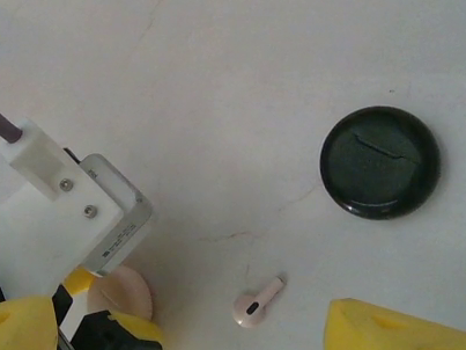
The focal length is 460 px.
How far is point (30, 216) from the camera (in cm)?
20.3
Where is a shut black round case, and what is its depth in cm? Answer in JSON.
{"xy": [379, 161], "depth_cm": 18.9}
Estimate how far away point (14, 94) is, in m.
0.413
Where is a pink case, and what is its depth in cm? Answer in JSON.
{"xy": [123, 292], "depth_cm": 27.7}
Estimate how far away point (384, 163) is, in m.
0.187
